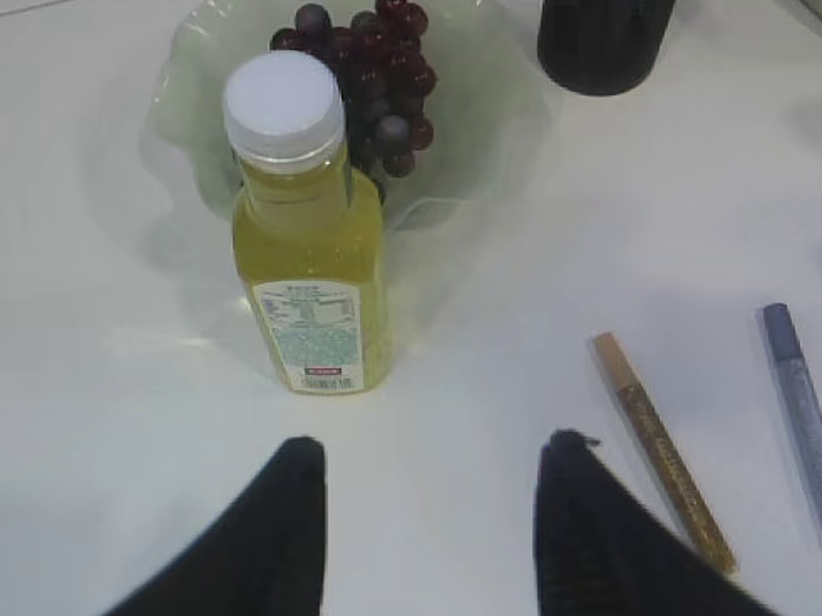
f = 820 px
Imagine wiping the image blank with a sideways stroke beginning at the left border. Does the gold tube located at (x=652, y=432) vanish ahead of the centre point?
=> no
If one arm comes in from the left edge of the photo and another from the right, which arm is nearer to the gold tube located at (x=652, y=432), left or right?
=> right
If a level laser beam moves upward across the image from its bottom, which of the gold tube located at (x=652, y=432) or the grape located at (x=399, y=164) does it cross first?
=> the gold tube
